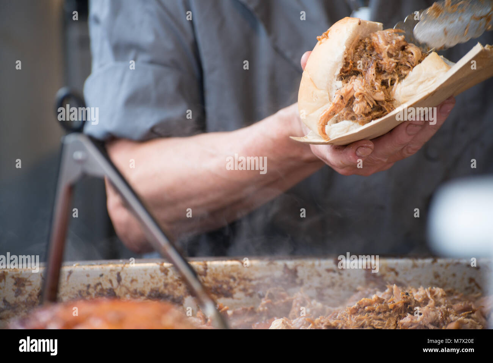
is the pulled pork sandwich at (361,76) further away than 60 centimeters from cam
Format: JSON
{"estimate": false}
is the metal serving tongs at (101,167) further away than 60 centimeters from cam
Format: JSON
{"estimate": false}
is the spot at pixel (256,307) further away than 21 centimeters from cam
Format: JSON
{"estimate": true}
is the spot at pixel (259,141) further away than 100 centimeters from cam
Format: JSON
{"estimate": false}
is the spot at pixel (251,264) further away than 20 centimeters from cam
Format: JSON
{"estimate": true}
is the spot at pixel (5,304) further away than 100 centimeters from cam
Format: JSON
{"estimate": false}
